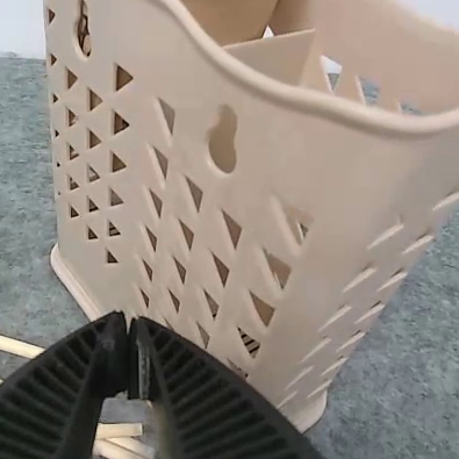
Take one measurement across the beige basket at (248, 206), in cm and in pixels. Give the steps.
Real size ≈ 13.7 cm
Opposite edges: (49, 44), (427, 244)
Size in pixels = √((427 - 49)² + (244 - 44)²) = 428 px
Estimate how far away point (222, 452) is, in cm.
8.6
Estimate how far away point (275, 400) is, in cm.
17.0
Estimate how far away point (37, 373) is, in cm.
10.5
